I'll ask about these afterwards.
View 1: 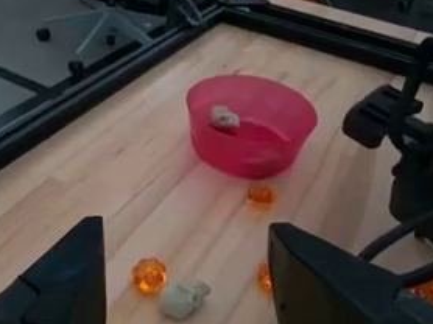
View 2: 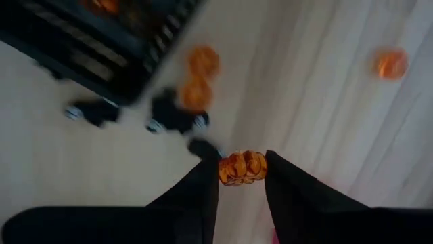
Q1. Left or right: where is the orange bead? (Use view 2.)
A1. Right

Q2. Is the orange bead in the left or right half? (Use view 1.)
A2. Left

